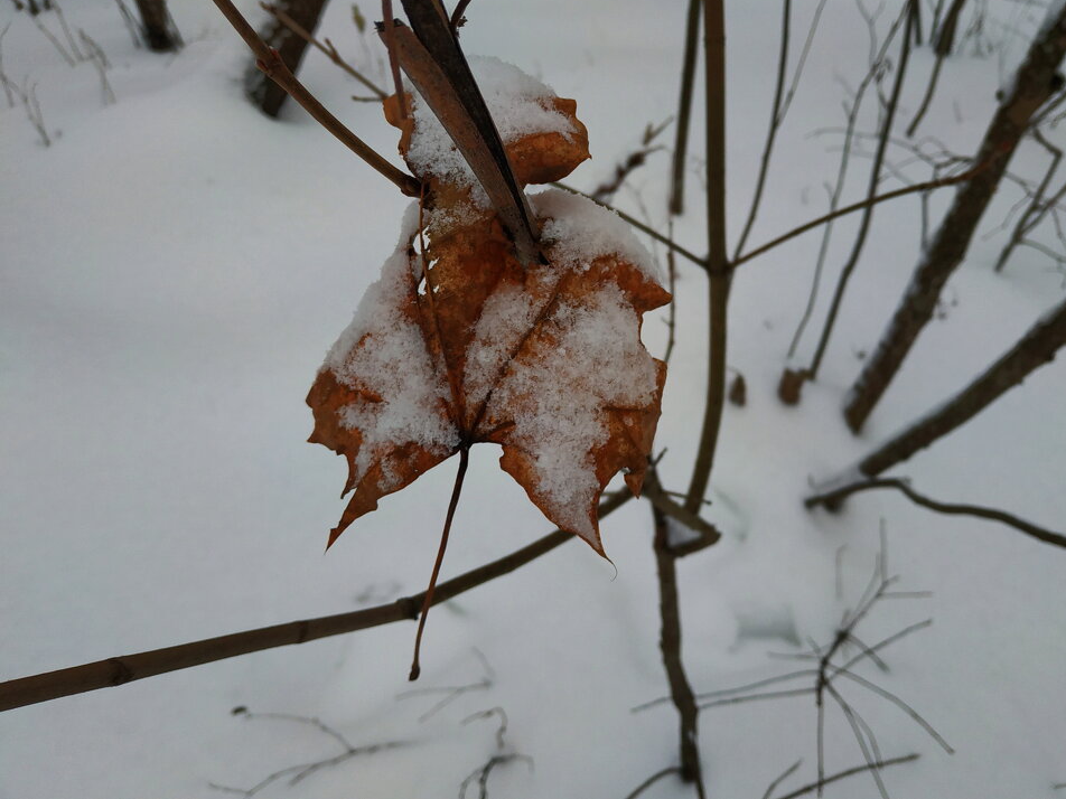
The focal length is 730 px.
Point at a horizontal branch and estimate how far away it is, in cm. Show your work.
Pixel: (860, 206)
Opposite edges: (731, 264), (989, 163)
Apparent size = sqrt((989 - 731)**2 + (264 - 163)**2) = 277 px
Actual size ~ 12.0 cm
Distance from the camera = focal length * actual size / apparent size = 730 * 12.0 / 277 = 31.6 cm
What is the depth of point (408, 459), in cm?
18.1
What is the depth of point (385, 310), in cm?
19.1
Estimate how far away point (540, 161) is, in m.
0.19
